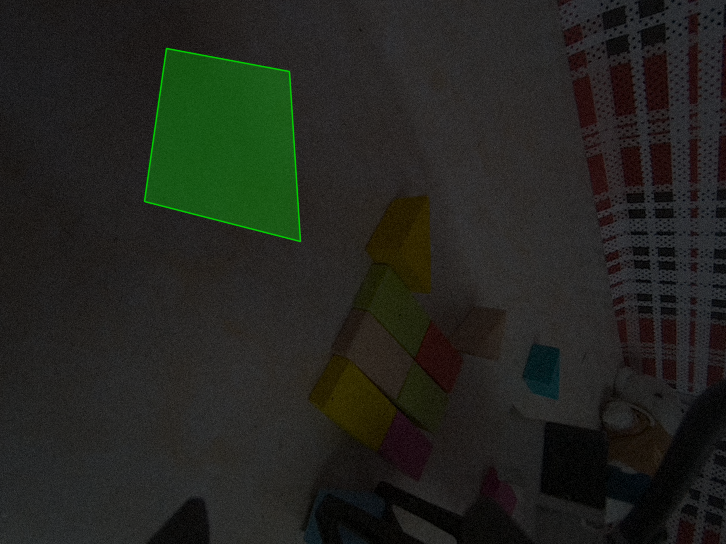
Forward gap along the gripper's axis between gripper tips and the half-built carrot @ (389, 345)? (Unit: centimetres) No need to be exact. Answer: 14
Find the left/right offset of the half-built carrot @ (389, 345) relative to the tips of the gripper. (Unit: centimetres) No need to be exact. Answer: 3 to the right
